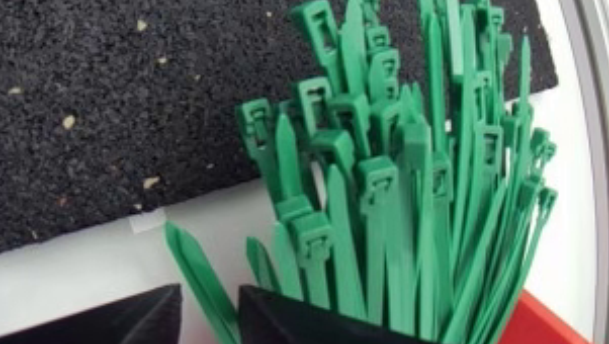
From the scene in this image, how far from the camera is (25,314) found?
14.8 centimetres

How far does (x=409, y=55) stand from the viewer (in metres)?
0.232

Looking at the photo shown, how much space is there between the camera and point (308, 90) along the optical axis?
0.105 m

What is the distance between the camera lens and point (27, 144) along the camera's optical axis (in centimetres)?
14.1

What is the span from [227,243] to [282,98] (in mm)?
66

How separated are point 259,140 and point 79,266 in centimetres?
9.9

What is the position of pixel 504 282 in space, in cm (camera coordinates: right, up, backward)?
(7.5, -3.9, -15.5)

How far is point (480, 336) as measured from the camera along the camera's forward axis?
0.541ft

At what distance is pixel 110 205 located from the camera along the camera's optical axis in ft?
0.513

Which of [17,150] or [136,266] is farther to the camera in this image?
[136,266]

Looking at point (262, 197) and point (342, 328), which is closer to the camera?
point (342, 328)

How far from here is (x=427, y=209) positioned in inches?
4.60

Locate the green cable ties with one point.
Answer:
(399, 217)

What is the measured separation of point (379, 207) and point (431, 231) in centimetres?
2.6

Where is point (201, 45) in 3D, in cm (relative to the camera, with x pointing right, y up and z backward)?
(-4.0, 5.0, -17.5)

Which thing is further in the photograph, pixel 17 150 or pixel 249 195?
pixel 249 195

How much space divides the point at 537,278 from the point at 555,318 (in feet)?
0.621

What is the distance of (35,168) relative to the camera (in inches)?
5.61
